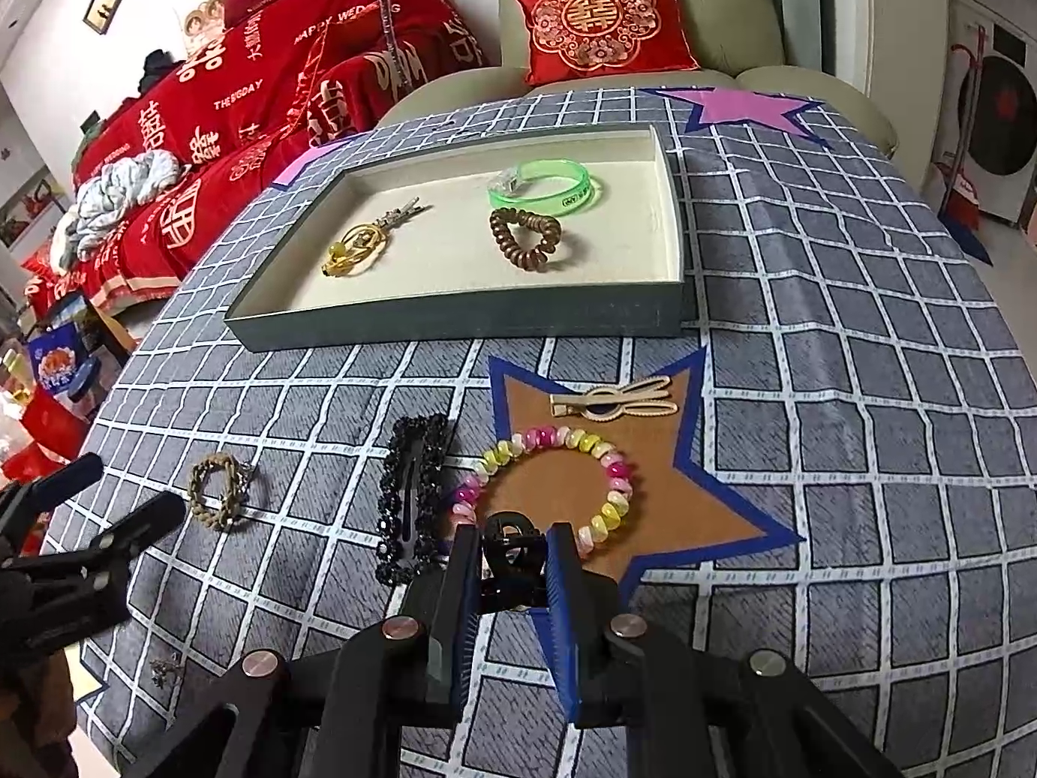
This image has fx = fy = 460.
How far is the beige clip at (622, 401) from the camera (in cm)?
20.9
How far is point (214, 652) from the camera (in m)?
0.174
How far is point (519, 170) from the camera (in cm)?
32.5
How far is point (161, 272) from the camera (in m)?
1.298
